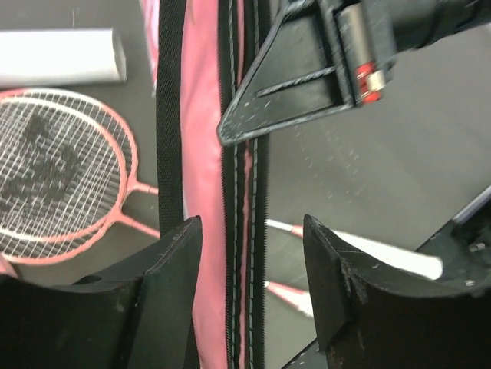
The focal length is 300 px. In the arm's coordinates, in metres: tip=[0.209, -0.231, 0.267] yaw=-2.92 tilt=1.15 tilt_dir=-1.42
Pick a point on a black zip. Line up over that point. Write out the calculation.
Black zip: pixel (232, 155)
Spot straight below the gripper: (243, 232)
Offset right in the picture ≈ -0.008 m
Offset up in the picture ≈ 0.047 m
Picture right, in the arm's axes = (cos(yaw), sin(yaw)) = (cos(-2.92), sin(-2.92)) = (-0.976, -0.220)
Picture up, in the arm's axes = (-sin(yaw), cos(yaw)) = (0.220, -0.976)
Move = offset right × picture right + offset up × picture up = -0.008 × (-0.976, -0.220) + 0.047 × (0.220, -0.976) = (0.018, -0.044) m
Goal = tip + move = (0.209, -0.231) + (0.018, -0.044) = (0.227, -0.275) m
Distance to move = √(0.018² + (-0.044)²) = 0.048 m
Lined up already (within 0.02 m)? 0.048 ≥ 0.02, so no
